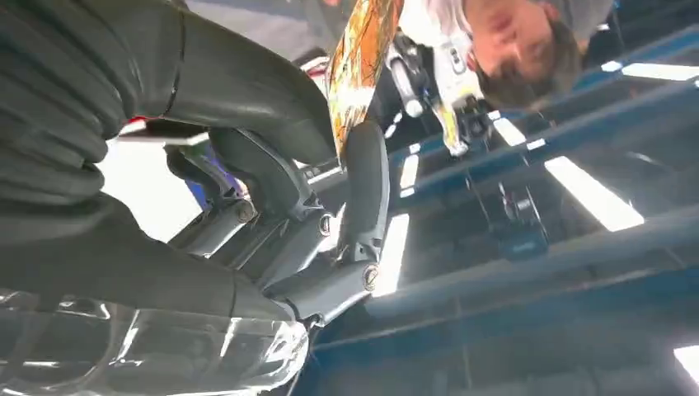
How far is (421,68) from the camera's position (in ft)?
6.163

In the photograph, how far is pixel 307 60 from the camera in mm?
6330
